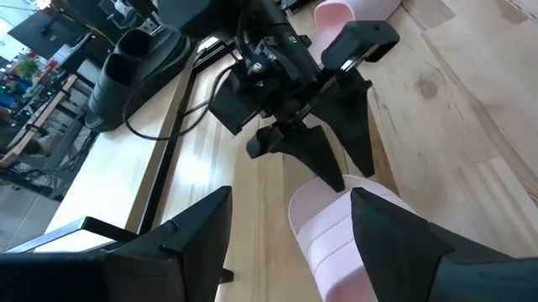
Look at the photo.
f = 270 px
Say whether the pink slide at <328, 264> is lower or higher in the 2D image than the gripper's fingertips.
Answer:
Lower.
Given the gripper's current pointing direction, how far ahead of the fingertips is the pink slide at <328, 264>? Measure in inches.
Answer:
~2.7 inches.
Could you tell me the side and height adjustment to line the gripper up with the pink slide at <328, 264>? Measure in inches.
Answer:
1.3 inches to the right and 3.7 inches down.
